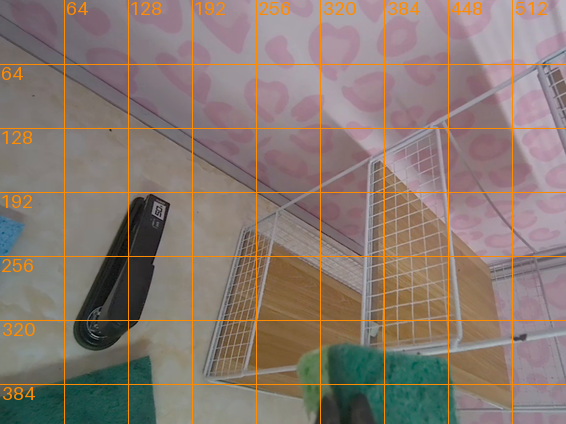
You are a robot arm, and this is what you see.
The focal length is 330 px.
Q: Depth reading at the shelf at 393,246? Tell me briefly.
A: Depth: 12.2 inches.
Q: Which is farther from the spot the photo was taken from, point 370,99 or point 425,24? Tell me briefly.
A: Point 370,99 is more distant.
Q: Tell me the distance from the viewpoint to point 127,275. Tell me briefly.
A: 13.5 inches or so.
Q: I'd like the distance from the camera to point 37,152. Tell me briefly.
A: 15.2 inches.
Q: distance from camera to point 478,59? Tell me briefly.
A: About 14.0 inches.
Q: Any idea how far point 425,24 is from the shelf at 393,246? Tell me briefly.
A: Somewhere around 8.9 inches.
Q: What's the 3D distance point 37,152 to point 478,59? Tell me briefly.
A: approx 18.9 inches
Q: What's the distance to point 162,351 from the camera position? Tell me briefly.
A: Estimated at 15.6 inches.
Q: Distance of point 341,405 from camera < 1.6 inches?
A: No.
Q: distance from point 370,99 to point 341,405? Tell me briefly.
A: Around 15.7 inches, point to point.
